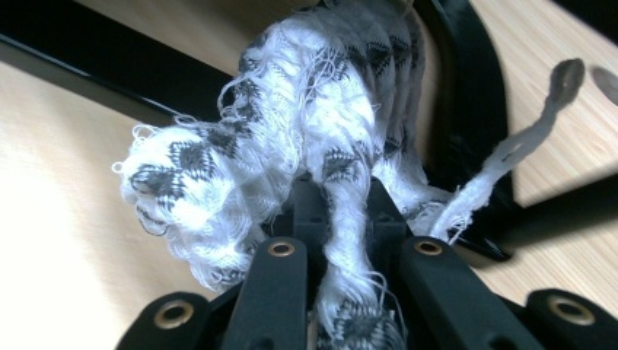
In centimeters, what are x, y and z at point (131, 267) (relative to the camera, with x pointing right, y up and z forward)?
(-5.3, -2.8, 9.4)

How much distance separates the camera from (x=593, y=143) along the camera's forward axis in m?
0.215

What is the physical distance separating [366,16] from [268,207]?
0.065 metres

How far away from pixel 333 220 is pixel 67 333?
0.250ft

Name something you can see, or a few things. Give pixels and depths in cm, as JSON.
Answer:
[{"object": "stand", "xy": [467, 94], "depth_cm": 17.7}, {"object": "frayed white-and-grey cloth", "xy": [292, 124], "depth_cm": 9.1}]

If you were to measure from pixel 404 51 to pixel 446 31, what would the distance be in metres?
0.122

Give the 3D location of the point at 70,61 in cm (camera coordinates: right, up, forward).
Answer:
(-8.1, 3.8, 10.6)

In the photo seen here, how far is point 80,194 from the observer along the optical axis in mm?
99

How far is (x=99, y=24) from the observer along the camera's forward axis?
0.381 feet

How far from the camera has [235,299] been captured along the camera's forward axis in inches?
2.58

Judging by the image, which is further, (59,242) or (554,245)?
(554,245)

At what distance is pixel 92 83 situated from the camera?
10.8 centimetres

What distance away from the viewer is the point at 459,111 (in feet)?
0.553

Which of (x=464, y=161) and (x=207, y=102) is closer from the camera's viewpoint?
(x=207, y=102)

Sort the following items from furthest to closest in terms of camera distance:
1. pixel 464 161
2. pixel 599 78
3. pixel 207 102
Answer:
pixel 599 78
pixel 464 161
pixel 207 102

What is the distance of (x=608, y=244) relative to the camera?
0.562 feet

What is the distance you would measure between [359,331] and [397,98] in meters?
0.074

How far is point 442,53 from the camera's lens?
0.195 meters
